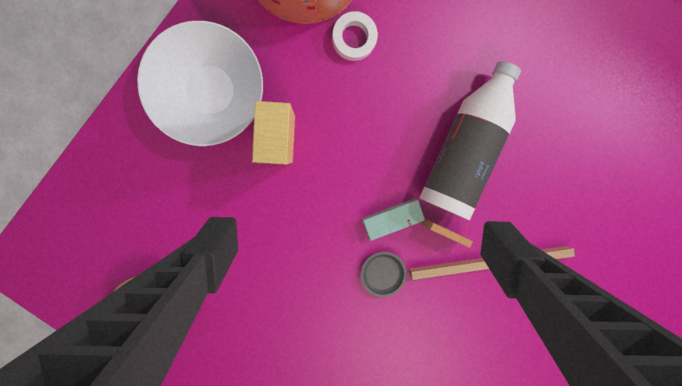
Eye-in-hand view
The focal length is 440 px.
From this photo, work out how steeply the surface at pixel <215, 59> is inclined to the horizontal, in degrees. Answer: 46
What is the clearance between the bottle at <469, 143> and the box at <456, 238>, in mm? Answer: 21
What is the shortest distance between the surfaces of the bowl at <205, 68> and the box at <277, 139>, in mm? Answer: 8
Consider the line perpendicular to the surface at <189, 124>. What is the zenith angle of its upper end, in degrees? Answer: 47
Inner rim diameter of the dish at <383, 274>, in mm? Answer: 52
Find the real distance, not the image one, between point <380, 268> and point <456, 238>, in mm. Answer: 105
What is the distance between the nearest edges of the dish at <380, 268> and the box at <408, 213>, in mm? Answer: 19
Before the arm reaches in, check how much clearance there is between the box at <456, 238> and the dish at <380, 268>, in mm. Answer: 51
